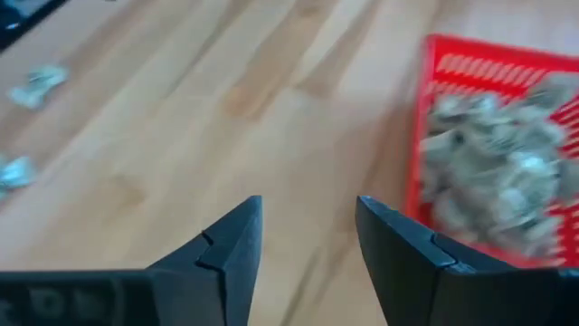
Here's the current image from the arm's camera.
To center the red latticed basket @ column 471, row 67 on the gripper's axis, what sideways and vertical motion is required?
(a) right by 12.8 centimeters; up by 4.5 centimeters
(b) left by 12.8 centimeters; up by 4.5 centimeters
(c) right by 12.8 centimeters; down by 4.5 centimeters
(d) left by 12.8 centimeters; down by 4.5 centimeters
a
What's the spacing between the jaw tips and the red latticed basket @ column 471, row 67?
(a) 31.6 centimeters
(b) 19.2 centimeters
b
